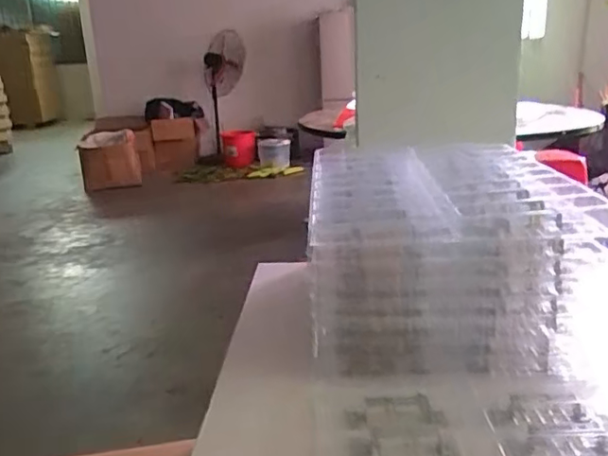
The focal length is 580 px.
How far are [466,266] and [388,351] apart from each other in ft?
0.464

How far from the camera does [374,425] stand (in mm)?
602

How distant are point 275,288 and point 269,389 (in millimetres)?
331

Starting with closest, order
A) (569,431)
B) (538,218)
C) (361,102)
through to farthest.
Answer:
(569,431)
(538,218)
(361,102)

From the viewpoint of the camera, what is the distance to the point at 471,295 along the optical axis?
68.9cm

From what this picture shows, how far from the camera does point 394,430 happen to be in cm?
59.0

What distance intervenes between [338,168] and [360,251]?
35.7 centimetres

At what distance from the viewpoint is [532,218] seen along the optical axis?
0.679 metres

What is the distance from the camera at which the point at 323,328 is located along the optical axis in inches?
27.93

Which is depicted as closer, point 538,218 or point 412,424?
point 412,424

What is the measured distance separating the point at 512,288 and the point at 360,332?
0.612ft

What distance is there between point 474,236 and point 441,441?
23.5 cm

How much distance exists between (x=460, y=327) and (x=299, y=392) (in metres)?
0.210

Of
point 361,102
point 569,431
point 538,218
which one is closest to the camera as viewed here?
point 569,431

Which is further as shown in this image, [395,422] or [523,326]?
[523,326]

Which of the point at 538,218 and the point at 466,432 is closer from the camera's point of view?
the point at 466,432

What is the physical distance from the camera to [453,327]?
2.284ft

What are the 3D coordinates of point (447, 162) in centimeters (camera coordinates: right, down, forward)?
(24.3, -11.1, 98.4)

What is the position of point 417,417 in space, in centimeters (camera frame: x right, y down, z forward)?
(12.0, 20.0, 61.4)

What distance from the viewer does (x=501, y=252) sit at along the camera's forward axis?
0.672 meters

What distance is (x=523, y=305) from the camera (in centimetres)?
69.9

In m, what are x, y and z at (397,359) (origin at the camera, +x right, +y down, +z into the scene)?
(0.115, 0.161, 0.716)

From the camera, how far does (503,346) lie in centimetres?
71.5
